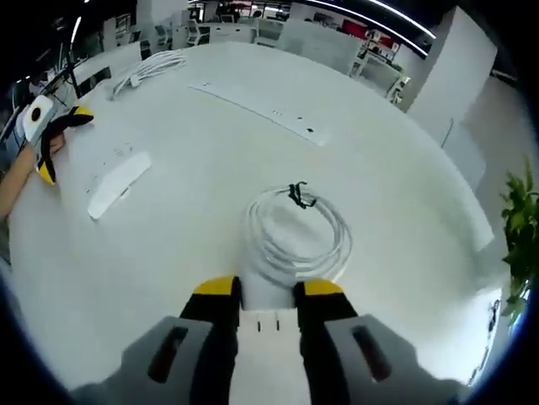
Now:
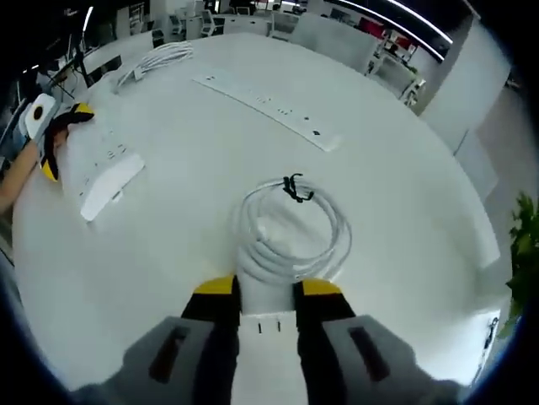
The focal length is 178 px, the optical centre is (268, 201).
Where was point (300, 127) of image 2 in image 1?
[294, 126]
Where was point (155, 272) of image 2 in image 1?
[164, 264]
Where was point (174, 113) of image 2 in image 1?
[175, 116]
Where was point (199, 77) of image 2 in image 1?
[195, 83]
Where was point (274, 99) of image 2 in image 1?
[269, 102]
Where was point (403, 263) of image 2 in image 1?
[401, 246]
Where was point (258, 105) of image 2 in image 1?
[254, 108]
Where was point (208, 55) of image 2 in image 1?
[201, 62]
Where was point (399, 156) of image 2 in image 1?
[389, 150]
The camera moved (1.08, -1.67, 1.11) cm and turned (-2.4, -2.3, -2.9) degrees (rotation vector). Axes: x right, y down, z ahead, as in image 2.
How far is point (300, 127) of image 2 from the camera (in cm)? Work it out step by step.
In image 1: (294, 126)
Lens distortion: too large to triangulate
Depth ≈ 23.6 cm
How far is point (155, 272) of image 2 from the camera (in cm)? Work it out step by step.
In image 1: (164, 264)
Lens distortion: too large to triangulate
Depth ≈ 11.9 cm
